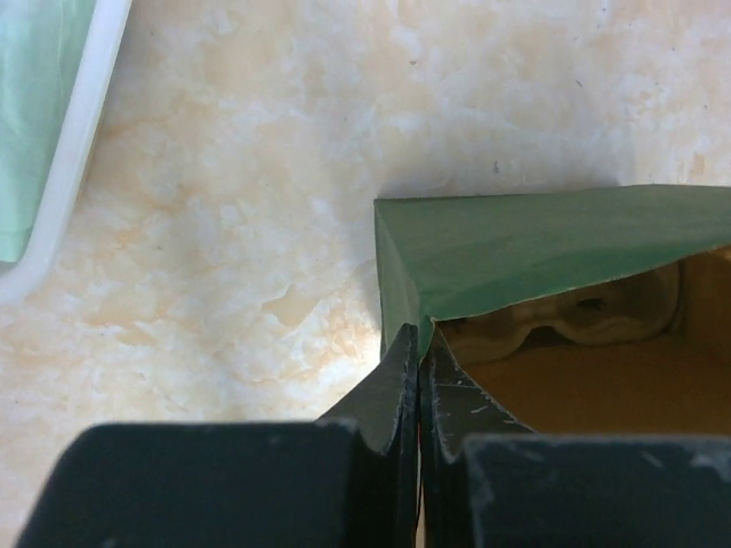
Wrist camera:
nearer the camera? the surface at (424, 412) or the surface at (674, 277)
Answer in a sentence. -> The surface at (424, 412) is closest.
how far the surface at (674, 277) from the surface at (424, 412)
A rough figure will do. Tell me briefly. -> Roughly 32 cm in a straight line.
the depth at the surface at (625, 320)? A rough figure will do. Answer in a sentence. -> The surface at (625, 320) sits about 34 cm away.
Camera-to-surface at (458, 168) range? A rough figure will do. Tell me briefly. -> 37 cm from the camera.
